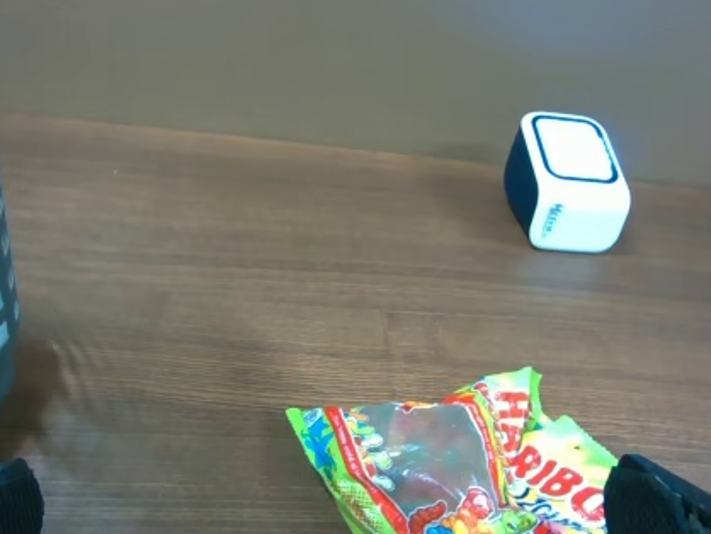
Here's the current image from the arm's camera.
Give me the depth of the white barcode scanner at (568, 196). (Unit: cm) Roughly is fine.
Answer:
48
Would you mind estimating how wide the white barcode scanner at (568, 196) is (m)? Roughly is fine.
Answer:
0.11
